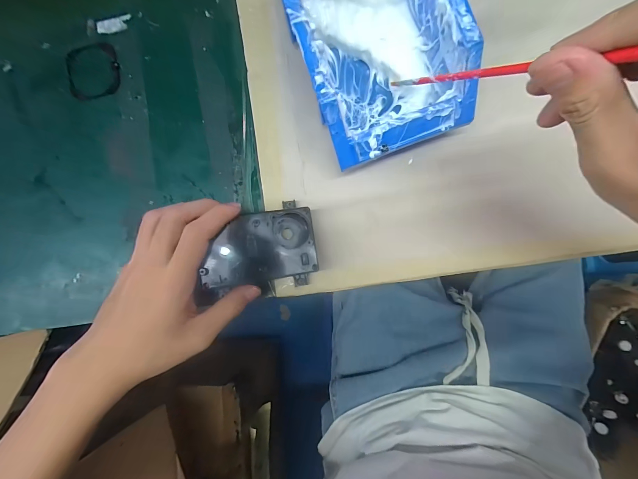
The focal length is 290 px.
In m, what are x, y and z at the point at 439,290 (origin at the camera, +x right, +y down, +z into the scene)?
(0.218, 0.093, 0.522)

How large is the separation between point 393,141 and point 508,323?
36.2 cm

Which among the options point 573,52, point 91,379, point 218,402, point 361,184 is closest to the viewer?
point 573,52

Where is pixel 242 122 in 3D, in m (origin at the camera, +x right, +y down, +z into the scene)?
(-0.081, -0.125, 0.306)

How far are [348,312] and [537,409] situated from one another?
27.8cm

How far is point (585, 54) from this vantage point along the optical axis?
0.110 meters

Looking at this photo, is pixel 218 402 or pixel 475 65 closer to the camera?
pixel 475 65

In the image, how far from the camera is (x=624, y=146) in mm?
124

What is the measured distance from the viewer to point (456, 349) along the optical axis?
42.4 centimetres

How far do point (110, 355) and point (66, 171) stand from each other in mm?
255

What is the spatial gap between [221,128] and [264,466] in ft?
2.227

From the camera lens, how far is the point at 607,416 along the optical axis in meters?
0.708

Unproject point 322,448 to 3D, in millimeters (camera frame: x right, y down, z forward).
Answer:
(5, 306, 420)

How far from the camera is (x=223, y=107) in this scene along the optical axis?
308 mm

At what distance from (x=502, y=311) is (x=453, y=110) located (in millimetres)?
345

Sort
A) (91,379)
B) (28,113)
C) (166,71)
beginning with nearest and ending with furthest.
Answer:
1. (91,379)
2. (166,71)
3. (28,113)

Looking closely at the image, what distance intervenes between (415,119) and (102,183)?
0.344 m

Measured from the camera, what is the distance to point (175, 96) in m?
0.313

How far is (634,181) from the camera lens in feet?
0.419

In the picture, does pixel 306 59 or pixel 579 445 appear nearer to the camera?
pixel 306 59

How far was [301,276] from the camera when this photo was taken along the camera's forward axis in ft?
0.918

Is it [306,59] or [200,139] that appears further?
[200,139]

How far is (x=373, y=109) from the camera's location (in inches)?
11.24
